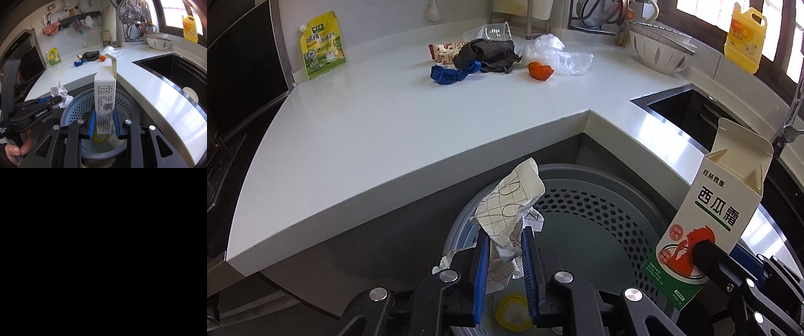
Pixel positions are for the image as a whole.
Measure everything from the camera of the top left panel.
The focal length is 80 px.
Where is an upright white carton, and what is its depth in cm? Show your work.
Pixel: (104, 102)
Edges: (94, 93), (115, 94)
Span in pixels = sqrt((115 - 94)^2 + (94 - 93)^2) = 21 px
True span ≈ 2.4 cm
Distance from the camera = focal length * true span / span in pixels = 80 * 2.4 / 21 = 9.1 cm
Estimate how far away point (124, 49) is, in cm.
52.8
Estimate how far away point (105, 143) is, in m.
0.356
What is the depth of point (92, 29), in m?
0.646
